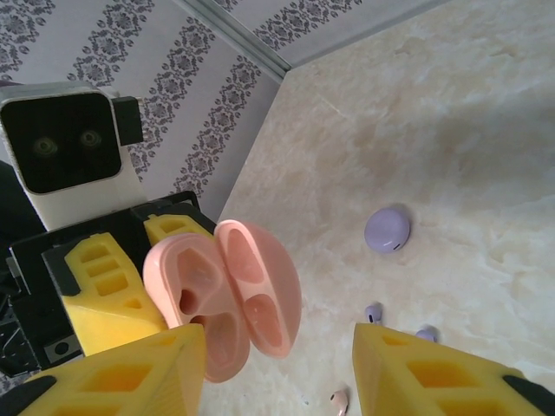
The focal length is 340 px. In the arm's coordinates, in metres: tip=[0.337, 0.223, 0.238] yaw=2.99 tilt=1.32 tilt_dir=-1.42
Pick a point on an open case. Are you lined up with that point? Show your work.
Open case: pixel (225, 295)
Going straight down, the gripper lands: below the image
Gap right in the image: about -0.018 m
Gap up in the image: about 0.018 m
Image right, in the arm's axes = (cos(yaw), sin(yaw)) = (cos(2.99), sin(2.99)) = (-0.989, 0.151)
Image up, in the arm's axes = (-sin(yaw), cos(yaw)) = (-0.151, -0.989)
Move = gap right * image right + gap up * image up = -0.018 * (-0.989, 0.151) + 0.018 * (-0.151, -0.989) = (0.015, -0.021) m
New position = tip + move = (0.337, 0.223) + (0.015, -0.021) = (0.352, 0.202) m
Distance to move = sqrt(0.015^2 + (-0.021)^2) = 0.026 m
Lined up (within 0.02 m)? 0.026 >= 0.02, so no
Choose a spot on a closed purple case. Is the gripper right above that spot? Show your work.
Closed purple case: pixel (388, 230)
Going straight down, the gripper lands: below the image
Gap right in the image: about -0.061 m
Gap up in the image: about 0.181 m
Image right, in the arm's axes = (cos(yaw), sin(yaw)) = (cos(2.99), sin(2.99)) = (-0.989, 0.151)
Image up, in the arm's axes = (-sin(yaw), cos(yaw)) = (-0.151, -0.989)
Move = gap right * image right + gap up * image up = -0.061 * (-0.989, 0.151) + 0.181 * (-0.151, -0.989) = (0.033, -0.188) m
New position = tip + move = (0.337, 0.223) + (0.033, -0.188) = (0.370, 0.035) m
Distance to move = sqrt(0.033^2 + (-0.188)^2) = 0.191 m
Lined up (within 0.02 m)? 0.191 >= 0.02, so no
